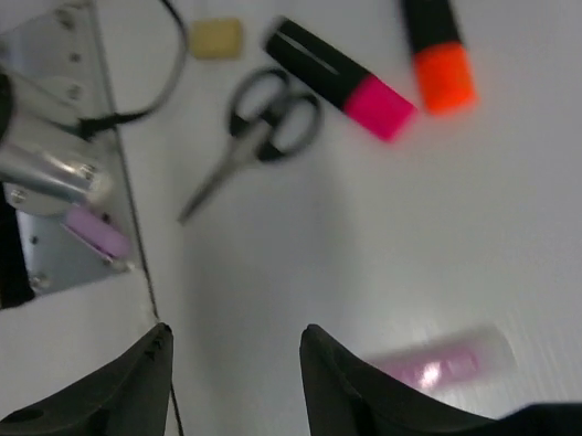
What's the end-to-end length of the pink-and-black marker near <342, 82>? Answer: Estimated 10.0 centimetres.
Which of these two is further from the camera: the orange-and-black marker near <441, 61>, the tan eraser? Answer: The tan eraser, it's more distant.
